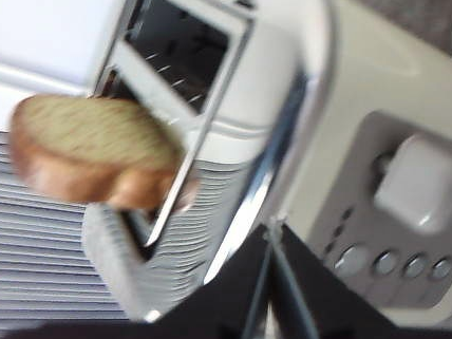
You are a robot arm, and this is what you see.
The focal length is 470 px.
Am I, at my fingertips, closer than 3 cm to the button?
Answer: no
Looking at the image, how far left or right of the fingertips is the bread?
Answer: The left/right displacement of the bread relative to the tool tip is 8.6 cm left.
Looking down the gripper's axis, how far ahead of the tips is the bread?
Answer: For the fingertips to be even with the bread, the arm must advance 8.9 cm.
